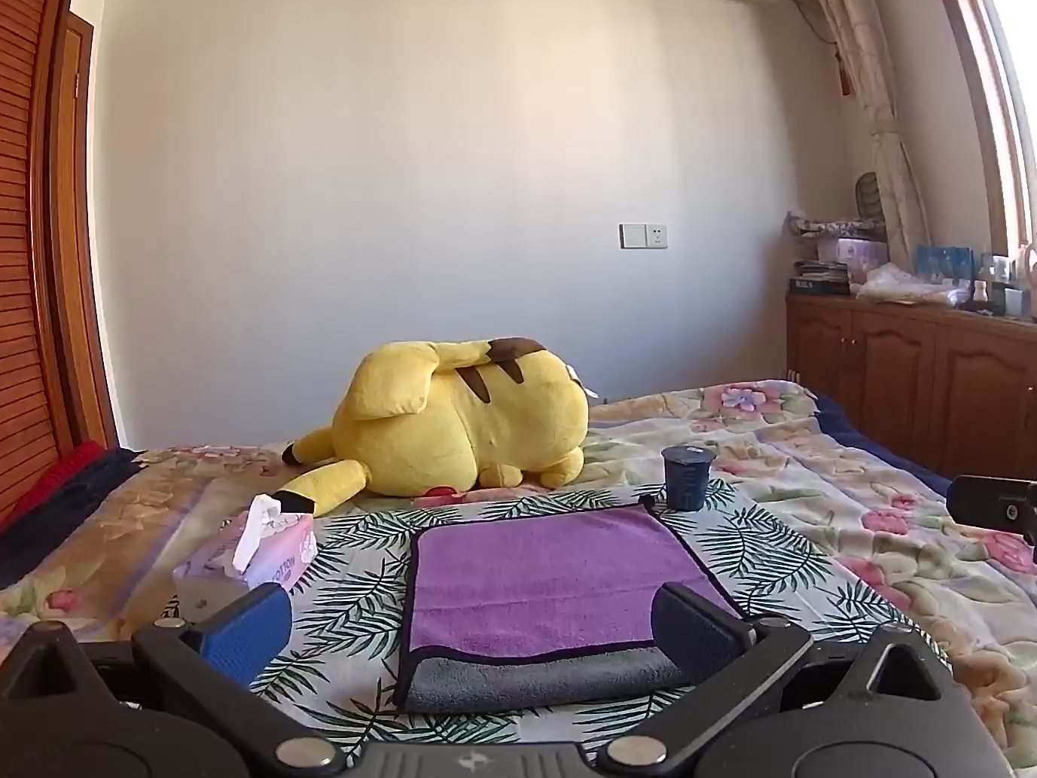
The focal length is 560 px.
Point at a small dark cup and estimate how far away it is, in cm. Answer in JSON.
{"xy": [688, 474], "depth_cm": 64.4}
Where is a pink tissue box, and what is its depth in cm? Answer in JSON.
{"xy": [264, 552], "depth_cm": 50.2}
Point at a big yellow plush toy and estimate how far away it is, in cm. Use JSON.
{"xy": [462, 419], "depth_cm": 82.3}
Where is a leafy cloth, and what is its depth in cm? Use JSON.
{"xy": [357, 599], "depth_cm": 51.8}
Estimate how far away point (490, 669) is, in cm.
38.9
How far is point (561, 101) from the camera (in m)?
1.603
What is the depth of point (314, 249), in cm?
170.2
